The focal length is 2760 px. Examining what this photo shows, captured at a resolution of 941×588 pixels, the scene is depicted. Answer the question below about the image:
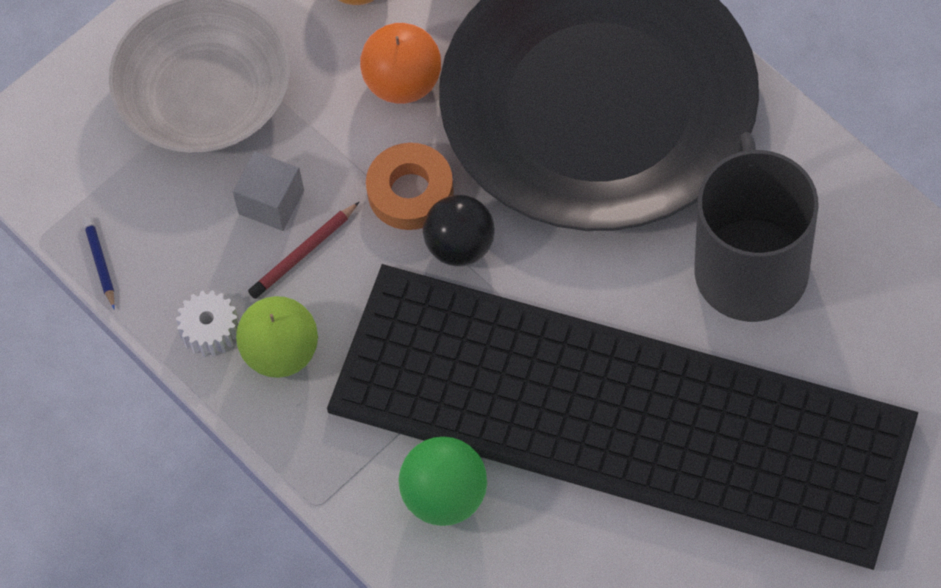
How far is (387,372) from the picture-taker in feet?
6.999

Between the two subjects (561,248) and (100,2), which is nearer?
(561,248)

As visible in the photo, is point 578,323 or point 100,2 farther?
point 100,2

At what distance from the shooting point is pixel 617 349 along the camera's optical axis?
2.132 m

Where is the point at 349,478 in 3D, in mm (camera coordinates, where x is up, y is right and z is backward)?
(-142, -93, -2114)

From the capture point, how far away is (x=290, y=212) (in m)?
2.211

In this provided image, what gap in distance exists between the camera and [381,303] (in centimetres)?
215.9

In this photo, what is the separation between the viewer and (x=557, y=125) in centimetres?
223.7

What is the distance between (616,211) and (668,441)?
0.202 meters

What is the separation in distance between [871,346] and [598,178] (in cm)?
25.8

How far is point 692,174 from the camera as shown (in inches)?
86.59

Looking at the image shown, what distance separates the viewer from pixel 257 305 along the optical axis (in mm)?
2125

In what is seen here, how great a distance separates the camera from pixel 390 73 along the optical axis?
221.0 cm

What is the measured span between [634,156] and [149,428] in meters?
1.051

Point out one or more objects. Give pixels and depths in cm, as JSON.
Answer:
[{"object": "ball", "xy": [459, 230], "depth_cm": 214.2}, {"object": "plate", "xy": [597, 105], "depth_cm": 224.3}]

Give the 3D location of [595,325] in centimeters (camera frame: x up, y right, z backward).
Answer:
(-2.4, 9.7, -214.5)

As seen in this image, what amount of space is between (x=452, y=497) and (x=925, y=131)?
1347 mm

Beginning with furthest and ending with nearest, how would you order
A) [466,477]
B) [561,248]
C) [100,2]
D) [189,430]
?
[100,2] > [189,430] > [561,248] > [466,477]
